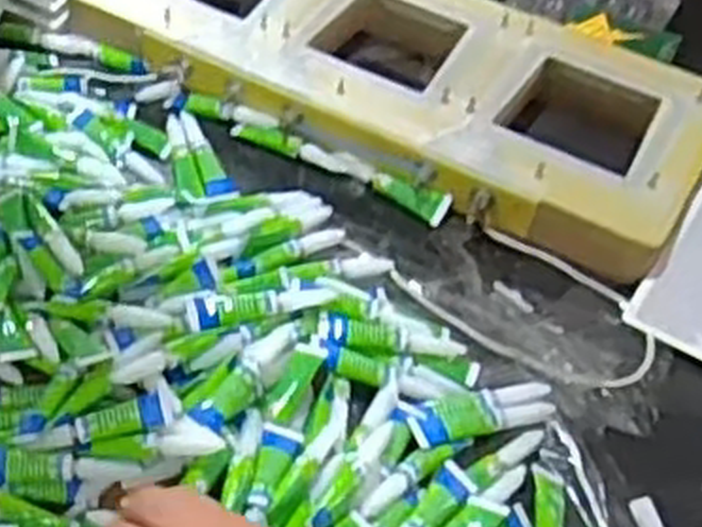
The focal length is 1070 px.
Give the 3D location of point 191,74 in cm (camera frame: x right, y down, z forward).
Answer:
(-10.9, -12.8, 72.7)

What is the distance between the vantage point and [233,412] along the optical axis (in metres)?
0.54

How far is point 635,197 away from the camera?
0.68 meters

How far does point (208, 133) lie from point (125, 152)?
60 mm

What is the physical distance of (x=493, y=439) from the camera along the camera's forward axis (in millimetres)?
596

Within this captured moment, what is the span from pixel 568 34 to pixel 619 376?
25.6 centimetres

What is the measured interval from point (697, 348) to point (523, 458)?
0.14 meters

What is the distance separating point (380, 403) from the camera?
0.58 m

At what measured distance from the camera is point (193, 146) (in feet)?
2.28

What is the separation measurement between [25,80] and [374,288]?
277 mm

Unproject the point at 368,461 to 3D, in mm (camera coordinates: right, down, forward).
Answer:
(8, 102, 553)

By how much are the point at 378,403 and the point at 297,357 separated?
0.05 metres

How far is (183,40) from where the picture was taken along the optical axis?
28.77 inches

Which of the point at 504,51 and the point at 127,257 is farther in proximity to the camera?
the point at 504,51

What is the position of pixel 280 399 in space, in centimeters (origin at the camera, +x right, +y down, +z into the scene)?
(-3.7, 7.0, 55.0)

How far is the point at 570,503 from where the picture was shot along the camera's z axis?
576mm

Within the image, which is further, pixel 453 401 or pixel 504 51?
pixel 504 51

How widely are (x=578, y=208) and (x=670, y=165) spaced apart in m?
0.07

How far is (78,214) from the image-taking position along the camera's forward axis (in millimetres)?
627

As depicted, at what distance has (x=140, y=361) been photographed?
1.775ft
